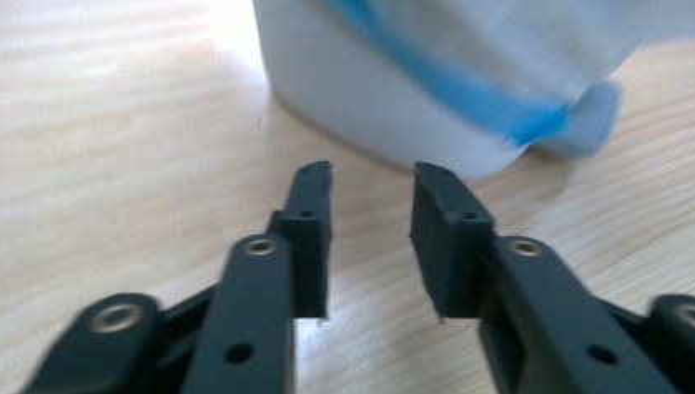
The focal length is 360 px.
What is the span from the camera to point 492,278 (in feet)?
0.251

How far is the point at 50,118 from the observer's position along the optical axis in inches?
8.56

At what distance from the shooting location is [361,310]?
15.8 cm

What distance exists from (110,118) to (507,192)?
240 mm

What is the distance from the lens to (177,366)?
0.063 metres

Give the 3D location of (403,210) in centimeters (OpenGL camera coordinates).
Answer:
(2.9, -0.7, -19.1)

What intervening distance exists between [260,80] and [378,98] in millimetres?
112

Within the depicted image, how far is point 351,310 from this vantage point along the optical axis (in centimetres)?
15.8

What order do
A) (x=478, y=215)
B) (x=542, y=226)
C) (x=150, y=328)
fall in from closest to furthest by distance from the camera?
1. (x=150, y=328)
2. (x=478, y=215)
3. (x=542, y=226)

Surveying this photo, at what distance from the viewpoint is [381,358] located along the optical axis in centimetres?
14.7

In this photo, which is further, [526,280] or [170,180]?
[170,180]

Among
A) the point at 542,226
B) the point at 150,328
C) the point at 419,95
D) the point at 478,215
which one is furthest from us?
the point at 542,226

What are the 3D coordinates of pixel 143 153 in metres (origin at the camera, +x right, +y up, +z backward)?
(-0.116, 0.025, -0.205)

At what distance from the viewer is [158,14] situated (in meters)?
0.293

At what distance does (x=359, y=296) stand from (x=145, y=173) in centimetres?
13.4

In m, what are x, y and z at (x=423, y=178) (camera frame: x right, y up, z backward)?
(0.022, 0.005, -0.106)

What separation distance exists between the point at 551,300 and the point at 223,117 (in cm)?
21.1

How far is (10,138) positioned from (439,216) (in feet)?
0.815

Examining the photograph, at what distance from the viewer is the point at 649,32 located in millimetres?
112

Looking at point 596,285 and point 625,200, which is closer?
point 596,285

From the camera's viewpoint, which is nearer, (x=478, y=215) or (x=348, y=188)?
(x=478, y=215)

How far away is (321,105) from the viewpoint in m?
0.202

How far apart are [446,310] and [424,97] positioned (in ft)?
0.331
